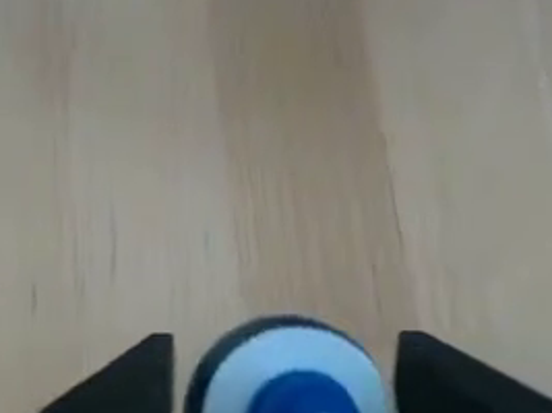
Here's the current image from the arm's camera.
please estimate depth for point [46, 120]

approximately 205 mm

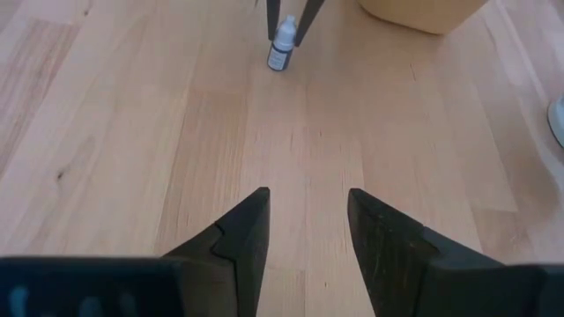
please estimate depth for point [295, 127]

approximately 226 mm

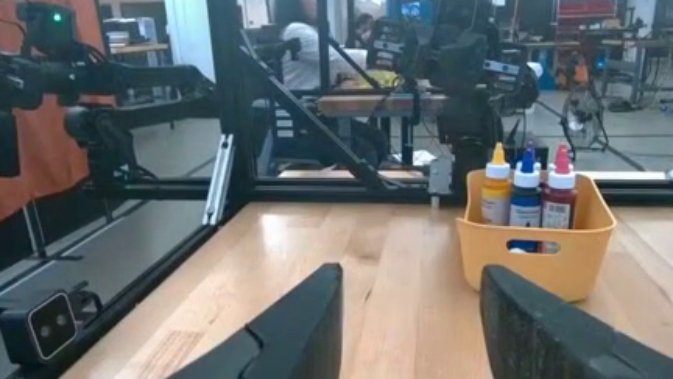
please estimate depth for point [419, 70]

approximately 598 mm

